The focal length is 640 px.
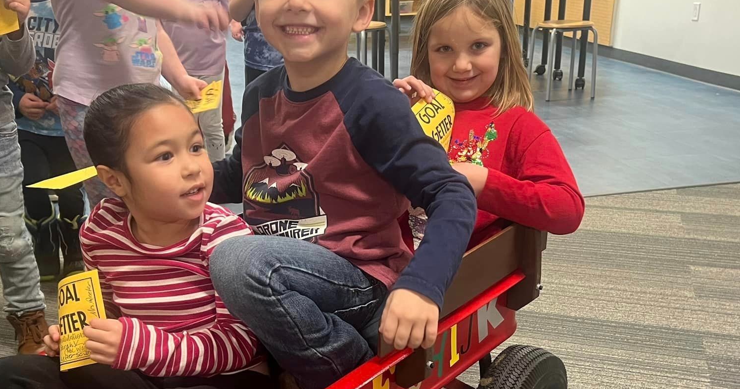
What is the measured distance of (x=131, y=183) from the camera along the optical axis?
1011mm

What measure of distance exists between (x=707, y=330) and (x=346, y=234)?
1.45 meters

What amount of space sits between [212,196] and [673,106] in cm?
419

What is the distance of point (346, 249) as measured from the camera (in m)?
1.08

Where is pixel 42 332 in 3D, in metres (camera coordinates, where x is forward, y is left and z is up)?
(1.85, 0.96, -0.41)

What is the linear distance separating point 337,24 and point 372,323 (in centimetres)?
51

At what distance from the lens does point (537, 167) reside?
1378 mm

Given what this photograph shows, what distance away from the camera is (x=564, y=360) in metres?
1.86

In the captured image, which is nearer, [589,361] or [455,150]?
[455,150]

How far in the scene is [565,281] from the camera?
2.31 metres

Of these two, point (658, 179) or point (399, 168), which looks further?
point (658, 179)

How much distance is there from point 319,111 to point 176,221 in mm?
306

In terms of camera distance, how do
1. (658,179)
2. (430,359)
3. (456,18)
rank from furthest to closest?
(658,179) → (456,18) → (430,359)

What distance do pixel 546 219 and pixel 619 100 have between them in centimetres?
397

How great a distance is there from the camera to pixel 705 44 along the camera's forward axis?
17.6 ft

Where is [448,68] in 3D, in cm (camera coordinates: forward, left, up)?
(147, -18, 29)

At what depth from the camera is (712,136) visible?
12.9 ft

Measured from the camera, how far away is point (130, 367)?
91 cm

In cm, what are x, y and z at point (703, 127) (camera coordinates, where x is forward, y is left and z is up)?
(412, -211, 43)

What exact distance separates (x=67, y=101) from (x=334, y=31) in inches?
35.0

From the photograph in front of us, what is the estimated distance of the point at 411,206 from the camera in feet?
4.17

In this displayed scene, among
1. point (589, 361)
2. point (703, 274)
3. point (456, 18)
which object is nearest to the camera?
point (456, 18)

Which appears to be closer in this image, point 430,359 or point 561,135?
point 430,359
